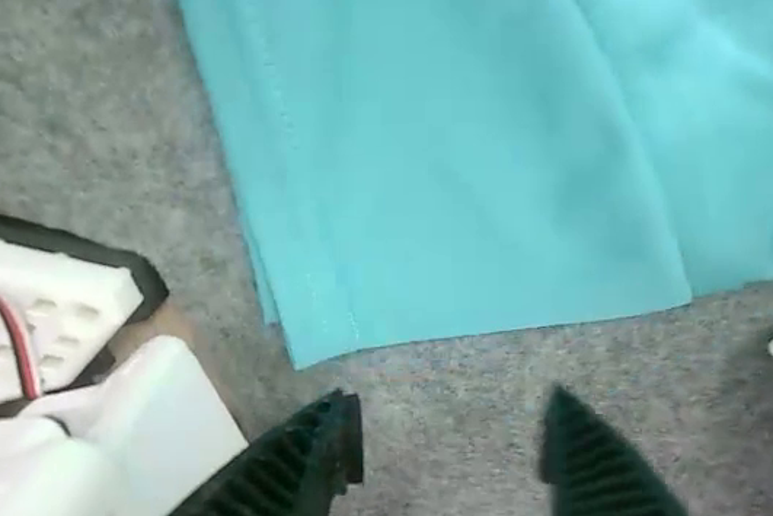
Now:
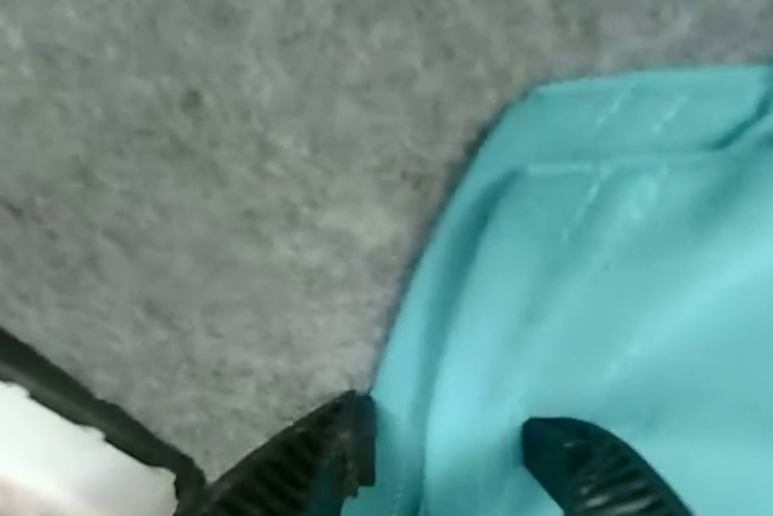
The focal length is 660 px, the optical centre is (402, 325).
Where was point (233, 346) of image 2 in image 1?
[117, 137]
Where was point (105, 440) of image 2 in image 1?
[71, 256]
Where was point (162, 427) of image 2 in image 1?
[103, 234]
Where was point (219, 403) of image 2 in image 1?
[131, 192]
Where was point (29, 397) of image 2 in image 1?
[7, 242]
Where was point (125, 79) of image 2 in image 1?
out of view
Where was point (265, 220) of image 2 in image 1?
[90, 22]
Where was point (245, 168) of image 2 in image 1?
out of view
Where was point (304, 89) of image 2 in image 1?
out of view
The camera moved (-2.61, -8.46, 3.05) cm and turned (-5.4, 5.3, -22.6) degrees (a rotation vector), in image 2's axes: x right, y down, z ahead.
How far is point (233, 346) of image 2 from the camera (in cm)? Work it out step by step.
Same point in image 1: (117, 137)
Lens distortion: small
Without the rotation = (117, 137) rotated by (5.4, -5.3, 22.6) degrees = (146, -57)
Disparity in y = -57 - 346 = -403 px
Pixels from centre = -57 - 325 = -382 px
Depth = (focal length * move down - pixels from centre * move ahead) / disparity = (660 * (-8.46) - (-382) * 3.05) / (-403) = (-5583.6 - (-1165.1)) / (-403) = -4418.5 / (-403) = 11.0 cm
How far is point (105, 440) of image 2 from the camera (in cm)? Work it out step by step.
Same point in image 1: (71, 256)
Lens distortion: small
Without the rotation = (71, 256) rotated by (5.4, -5.3, 22.6) degrees = (53, 44)
Disparity in y = 44 - 440 = -396 px
Pixels from centre = 44 - 325 = -281 px
Depth = (focal length * move down - pixels from centre * move ahead) / disparity = (660 * (-8.46) - (-281) * 3.05) / (-396) = (-5583.6 - (-857.05)) / (-396) = -4726.55 / (-396) = 11.9 cm
